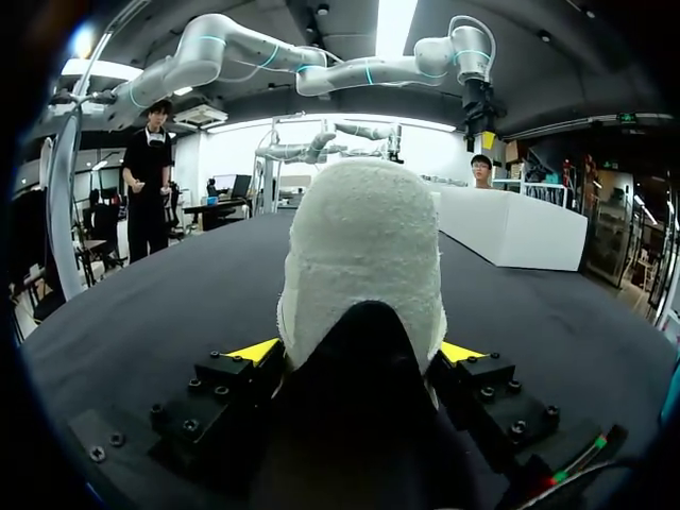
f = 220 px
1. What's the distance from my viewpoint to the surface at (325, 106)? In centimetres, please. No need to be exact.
393 centimetres.
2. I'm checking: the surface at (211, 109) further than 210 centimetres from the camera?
Yes.
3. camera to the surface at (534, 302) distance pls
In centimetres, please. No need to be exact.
22 centimetres.
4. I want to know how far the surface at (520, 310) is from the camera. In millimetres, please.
207 millimetres.
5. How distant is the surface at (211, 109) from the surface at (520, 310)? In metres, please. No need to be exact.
5.19 metres.
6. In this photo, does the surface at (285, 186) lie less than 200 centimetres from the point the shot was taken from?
No.
